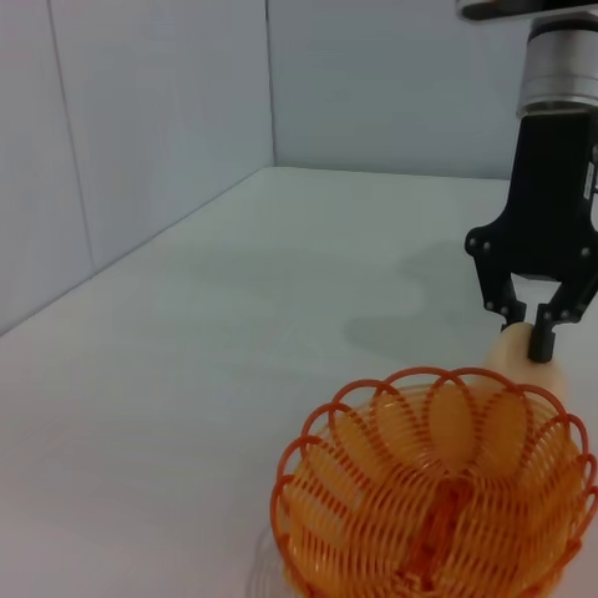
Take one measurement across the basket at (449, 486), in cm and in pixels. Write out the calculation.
Real span ~ 14.3 cm
Opposite edges: (277, 482), (593, 482)
Span in the image = 593 - 277 = 316 px
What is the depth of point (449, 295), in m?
0.604
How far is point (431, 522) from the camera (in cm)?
36.4
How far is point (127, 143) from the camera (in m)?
0.667
